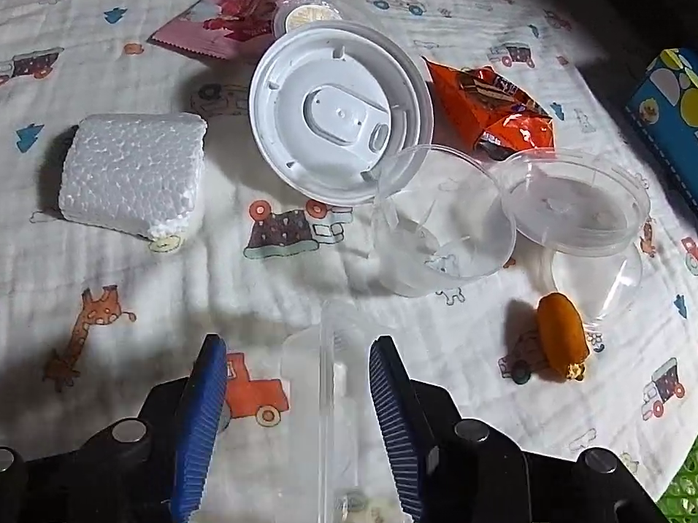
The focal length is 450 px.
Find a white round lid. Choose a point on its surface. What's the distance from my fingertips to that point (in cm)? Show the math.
Where the fingertips would meet: pixel (292, 352), depth ~ 13.1 cm
White round lid: pixel (340, 99), depth ~ 22.4 cm
Ahead = object depth - fingertip depth = 22.4 - 13.1 = 9.3 cm
Right of the fingertips ~ 2.5 cm
Down from the fingertips ~ -10.5 cm
Distance = sqrt(ahead**2 + right**2 + down**2) = sqrt(9.3**2 + 2.5**2 + (-10.5)**2) = 14.2 cm
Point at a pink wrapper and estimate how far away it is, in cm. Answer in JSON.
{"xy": [231, 20], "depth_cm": 25.9}
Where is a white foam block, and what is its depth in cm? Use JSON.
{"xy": [130, 168], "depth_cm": 18.3}
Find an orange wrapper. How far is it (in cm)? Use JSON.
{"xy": [491, 112], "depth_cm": 24.1}
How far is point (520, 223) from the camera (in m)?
0.224
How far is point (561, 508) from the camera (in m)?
0.061
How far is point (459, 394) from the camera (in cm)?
18.9
